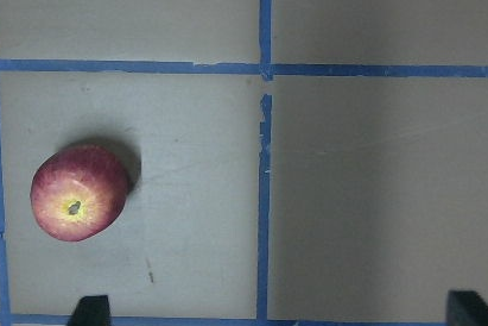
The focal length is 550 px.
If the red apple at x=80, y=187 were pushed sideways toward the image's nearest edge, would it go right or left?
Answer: left
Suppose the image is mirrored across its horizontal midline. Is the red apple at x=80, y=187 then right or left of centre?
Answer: left
